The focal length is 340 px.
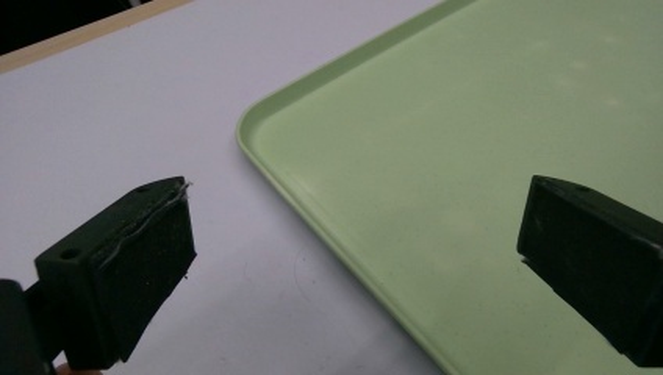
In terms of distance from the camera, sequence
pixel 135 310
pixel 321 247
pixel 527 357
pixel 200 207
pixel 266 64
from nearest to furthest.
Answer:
pixel 135 310, pixel 527 357, pixel 321 247, pixel 200 207, pixel 266 64

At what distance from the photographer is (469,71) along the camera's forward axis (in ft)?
0.829

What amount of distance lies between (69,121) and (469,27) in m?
0.334

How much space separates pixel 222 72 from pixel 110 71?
106mm

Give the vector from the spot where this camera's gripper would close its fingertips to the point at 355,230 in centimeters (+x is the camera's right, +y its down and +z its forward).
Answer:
(0.3, 1.6, 6.7)

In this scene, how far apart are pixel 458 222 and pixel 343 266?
0.065 metres

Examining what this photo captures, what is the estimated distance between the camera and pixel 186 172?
0.217m

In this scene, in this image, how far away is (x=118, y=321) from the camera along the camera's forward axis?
0.210 feet

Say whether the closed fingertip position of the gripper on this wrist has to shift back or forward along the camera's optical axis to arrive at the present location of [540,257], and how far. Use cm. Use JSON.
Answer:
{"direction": "back", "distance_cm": 2.4}

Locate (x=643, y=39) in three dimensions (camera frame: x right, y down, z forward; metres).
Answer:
(0.242, -0.114, 0.260)

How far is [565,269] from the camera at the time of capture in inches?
3.20

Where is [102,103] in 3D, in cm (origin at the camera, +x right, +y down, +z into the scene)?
(-18.2, -6.6, 26.9)

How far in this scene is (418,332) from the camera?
0.139m

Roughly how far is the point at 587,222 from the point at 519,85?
0.199 meters

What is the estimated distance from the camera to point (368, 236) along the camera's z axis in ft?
0.581

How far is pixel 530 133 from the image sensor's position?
0.689 feet

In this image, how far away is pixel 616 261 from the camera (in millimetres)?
68

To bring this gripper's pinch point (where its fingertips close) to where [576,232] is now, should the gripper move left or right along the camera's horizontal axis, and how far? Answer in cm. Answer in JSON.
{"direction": "right", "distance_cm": 4.6}

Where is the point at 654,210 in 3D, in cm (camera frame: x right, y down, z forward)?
(16.6, 1.2, 17.2)

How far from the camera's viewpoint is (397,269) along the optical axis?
0.541ft

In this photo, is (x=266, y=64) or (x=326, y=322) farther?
(x=266, y=64)

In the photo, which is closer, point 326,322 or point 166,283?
point 166,283

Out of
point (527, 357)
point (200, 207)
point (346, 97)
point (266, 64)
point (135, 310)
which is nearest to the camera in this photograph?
point (135, 310)

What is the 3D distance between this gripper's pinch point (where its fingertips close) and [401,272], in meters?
0.067

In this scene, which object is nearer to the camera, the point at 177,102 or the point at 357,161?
the point at 357,161

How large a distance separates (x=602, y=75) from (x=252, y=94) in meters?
0.254

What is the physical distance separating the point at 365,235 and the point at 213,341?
0.088 metres
